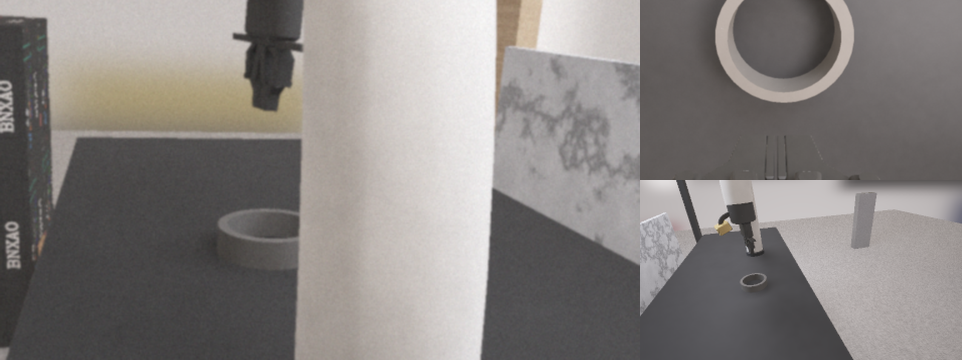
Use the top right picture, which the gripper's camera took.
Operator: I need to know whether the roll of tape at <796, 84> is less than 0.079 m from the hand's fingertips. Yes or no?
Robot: no
